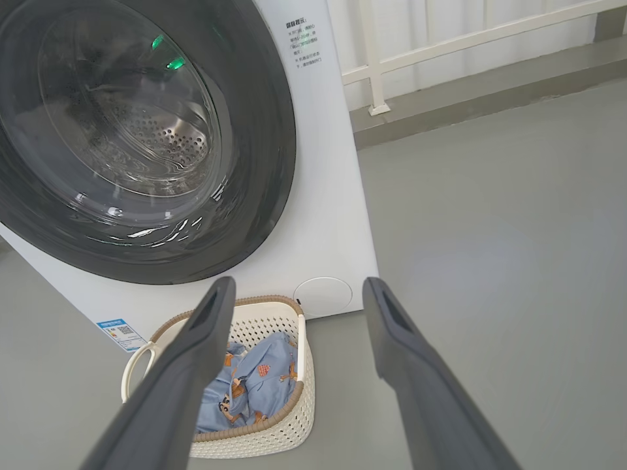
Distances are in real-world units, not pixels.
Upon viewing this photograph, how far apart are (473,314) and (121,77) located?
652mm

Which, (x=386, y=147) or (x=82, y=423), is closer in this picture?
(x=82, y=423)

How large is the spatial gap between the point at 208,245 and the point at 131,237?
125 millimetres

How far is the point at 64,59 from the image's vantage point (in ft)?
1.204

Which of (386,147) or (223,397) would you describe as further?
(386,147)

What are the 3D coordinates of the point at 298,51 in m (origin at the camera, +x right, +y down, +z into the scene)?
(-0.016, -0.200, 0.348)

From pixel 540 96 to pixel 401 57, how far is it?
0.503m

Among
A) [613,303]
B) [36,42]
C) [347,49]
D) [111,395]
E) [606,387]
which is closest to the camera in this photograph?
[36,42]

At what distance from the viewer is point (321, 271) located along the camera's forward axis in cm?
55.5

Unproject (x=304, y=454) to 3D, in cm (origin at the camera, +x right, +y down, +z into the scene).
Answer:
(-1.4, 32.0, 46.8)

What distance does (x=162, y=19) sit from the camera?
1.001ft

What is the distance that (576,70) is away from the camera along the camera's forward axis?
1110 millimetres

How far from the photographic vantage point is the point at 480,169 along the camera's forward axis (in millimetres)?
928

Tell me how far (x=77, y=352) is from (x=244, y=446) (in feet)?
2.043

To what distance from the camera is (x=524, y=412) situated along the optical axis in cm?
44.5

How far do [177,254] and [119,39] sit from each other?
0.949 feet

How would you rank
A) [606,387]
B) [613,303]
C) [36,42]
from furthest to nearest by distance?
[613,303], [606,387], [36,42]

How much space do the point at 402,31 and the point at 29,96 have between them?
113.4 centimetres

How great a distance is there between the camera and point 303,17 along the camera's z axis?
329mm

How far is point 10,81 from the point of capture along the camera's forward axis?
0.360 meters

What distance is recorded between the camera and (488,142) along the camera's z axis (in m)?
1.033

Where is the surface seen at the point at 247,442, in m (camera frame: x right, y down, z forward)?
(-0.082, 0.260, 0.395)
